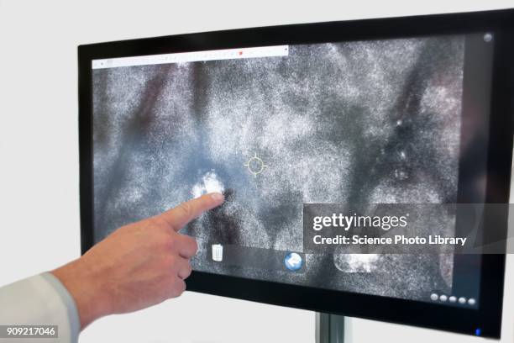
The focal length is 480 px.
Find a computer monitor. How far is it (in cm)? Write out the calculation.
Pixel: (310, 155)
Edges: (81, 131), (508, 171)
Size in the image = √((508 - 81)² + (171 - 131)²) = 429 px
Actual size ≈ 50.0 cm
Depth = focal length × actual size / size in the image = 480 × 50.0 / 429 = 55.9 cm
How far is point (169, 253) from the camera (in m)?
0.576
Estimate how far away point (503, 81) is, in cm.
47.5
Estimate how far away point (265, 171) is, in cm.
58.1
